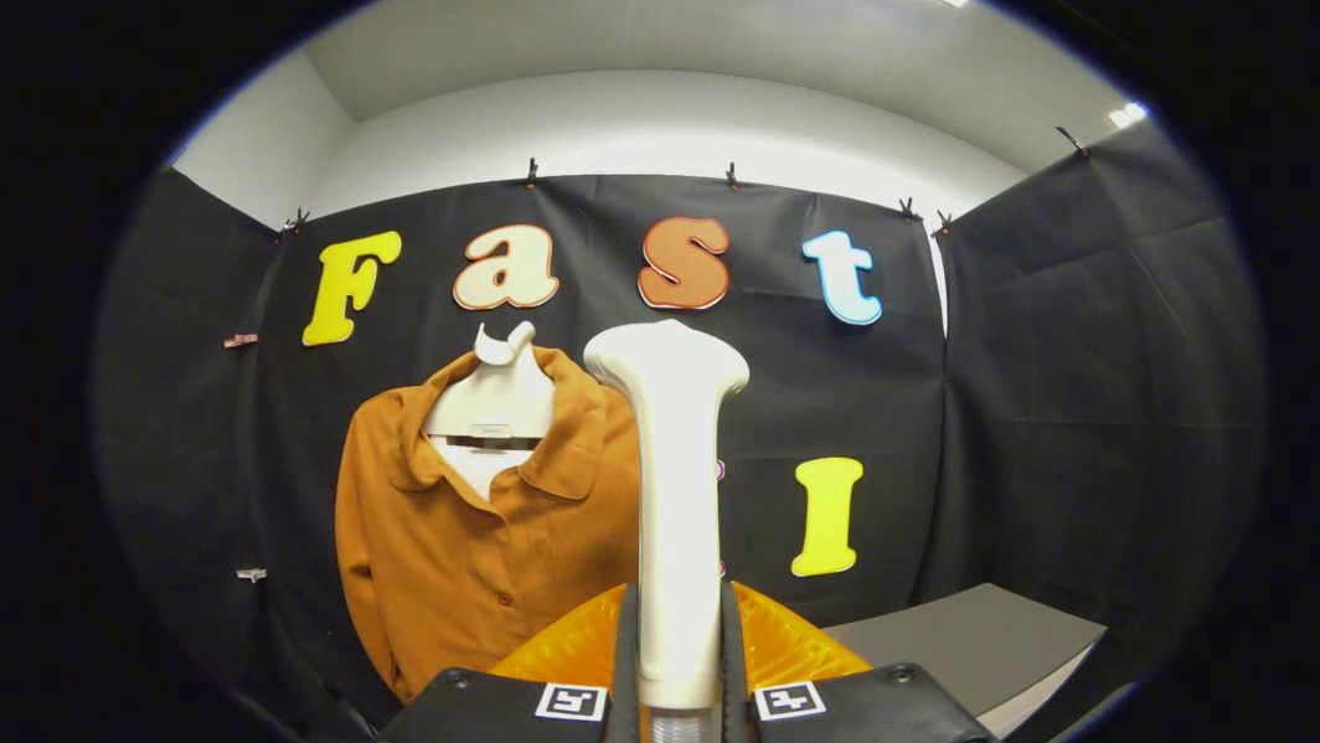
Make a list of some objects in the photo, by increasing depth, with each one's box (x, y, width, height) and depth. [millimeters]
brown button-up shirt: [335, 347, 304, 356]; 326 mm
white clothes hanger: [423, 321, 132, 118]; 382 mm
yellow letter: [453, 225, 107, 85]; 761 mm
brown letter s: [638, 217, 91, 93]; 816 mm
yellow letter: [792, 456, 71, 121]; 841 mm

